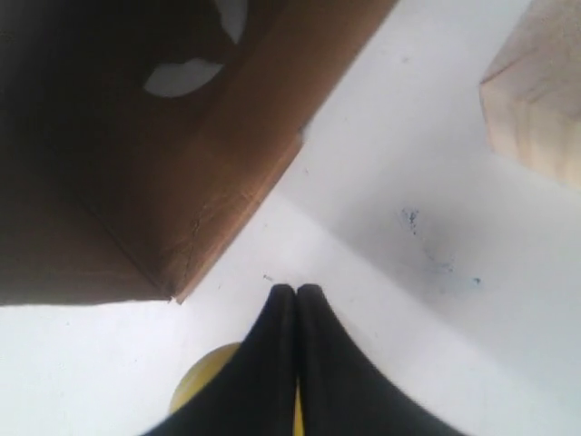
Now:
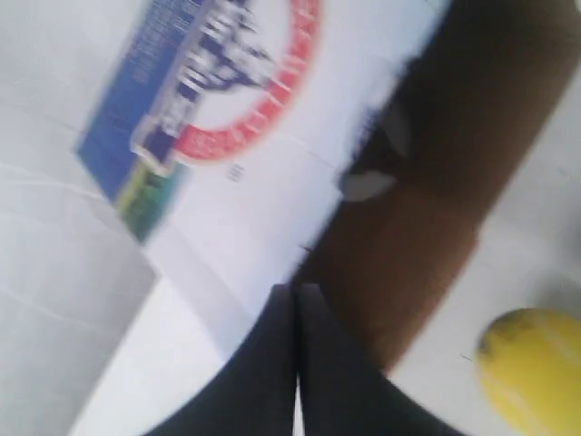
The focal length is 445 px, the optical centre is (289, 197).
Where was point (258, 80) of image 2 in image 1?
out of view
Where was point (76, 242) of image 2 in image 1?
out of view
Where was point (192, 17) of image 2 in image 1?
out of view
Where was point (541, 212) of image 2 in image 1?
[384, 93]
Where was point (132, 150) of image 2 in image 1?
out of view
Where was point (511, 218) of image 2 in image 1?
[350, 102]
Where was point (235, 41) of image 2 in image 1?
out of view
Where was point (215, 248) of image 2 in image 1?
out of view
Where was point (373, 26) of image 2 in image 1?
out of view
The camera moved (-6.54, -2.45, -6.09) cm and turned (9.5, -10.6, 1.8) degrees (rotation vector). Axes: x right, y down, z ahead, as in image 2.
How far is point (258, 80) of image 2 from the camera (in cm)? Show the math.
Same point in image 1: out of view, so can't triangulate
Depth by eye ≈ 23.5 cm
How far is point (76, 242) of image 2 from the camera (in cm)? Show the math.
Same point in image 1: out of view, so can't triangulate
Depth by eye ≈ 46.2 cm
